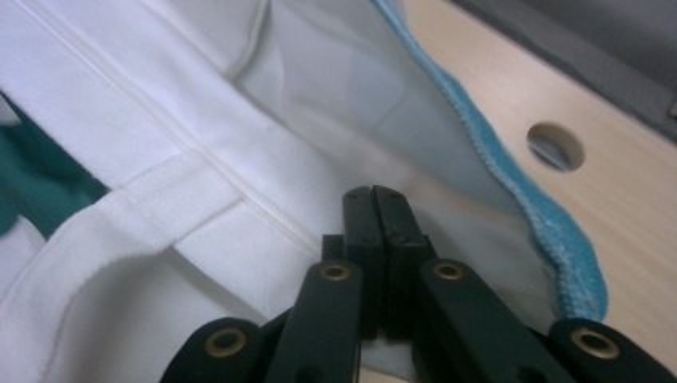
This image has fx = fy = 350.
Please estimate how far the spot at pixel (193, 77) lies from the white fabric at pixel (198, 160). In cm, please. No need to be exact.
6
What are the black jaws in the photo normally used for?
They are used to grasp and hold things.
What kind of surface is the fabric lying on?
It is lying on a light wood-coloured surface with a round hole in it.
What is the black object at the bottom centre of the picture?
A robot gripper
